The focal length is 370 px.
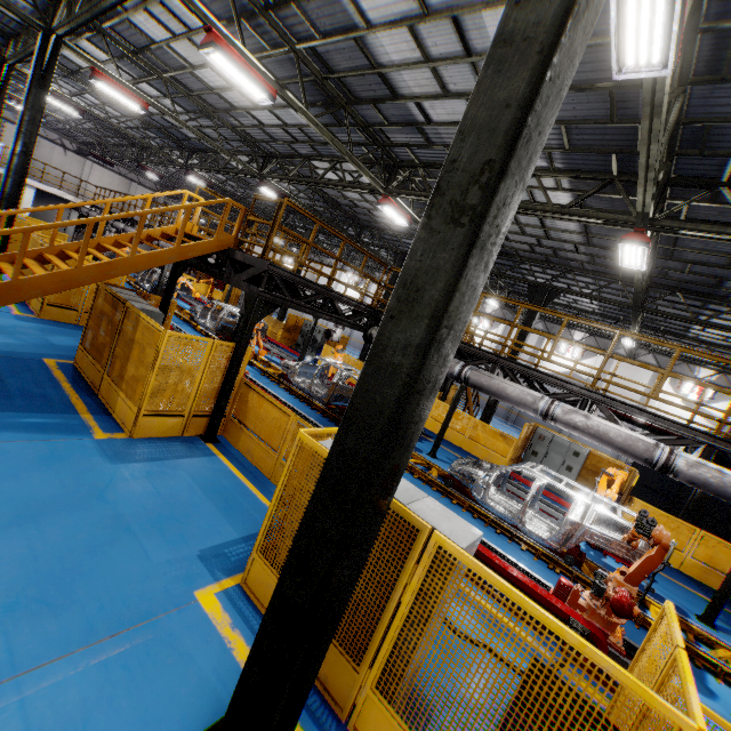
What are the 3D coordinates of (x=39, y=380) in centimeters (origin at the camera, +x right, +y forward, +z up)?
(-705, 790, -33)

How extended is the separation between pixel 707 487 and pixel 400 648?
5813 mm

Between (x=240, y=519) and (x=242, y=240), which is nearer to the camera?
(x=240, y=519)

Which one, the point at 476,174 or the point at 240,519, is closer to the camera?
the point at 476,174

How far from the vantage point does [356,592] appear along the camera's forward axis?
3.83m

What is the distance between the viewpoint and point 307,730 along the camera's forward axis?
3502 millimetres

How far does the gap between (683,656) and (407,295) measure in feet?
12.2

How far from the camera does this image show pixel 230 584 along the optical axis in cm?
476

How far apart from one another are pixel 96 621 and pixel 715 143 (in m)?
11.8

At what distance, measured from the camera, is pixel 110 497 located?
5.42 metres

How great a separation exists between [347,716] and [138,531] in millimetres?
3455

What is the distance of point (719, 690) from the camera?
6570 millimetres

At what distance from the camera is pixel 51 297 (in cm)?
1177

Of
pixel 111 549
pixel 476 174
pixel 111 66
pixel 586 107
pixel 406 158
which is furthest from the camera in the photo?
pixel 111 66

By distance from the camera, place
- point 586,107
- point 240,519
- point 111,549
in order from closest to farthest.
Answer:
point 111,549, point 240,519, point 586,107

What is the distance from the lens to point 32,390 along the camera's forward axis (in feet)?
24.4

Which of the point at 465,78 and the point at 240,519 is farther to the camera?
the point at 465,78

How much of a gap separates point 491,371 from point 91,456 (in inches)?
321

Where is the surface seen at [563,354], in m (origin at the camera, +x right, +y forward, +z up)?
(15.76, 29.06, 0.86)

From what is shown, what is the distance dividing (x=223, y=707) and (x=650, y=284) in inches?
692

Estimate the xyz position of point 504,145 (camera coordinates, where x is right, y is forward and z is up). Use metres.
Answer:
(0.81, 2.14, 1.29)

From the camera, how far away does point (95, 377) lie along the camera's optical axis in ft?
27.9

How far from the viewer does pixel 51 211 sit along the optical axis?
2859 centimetres
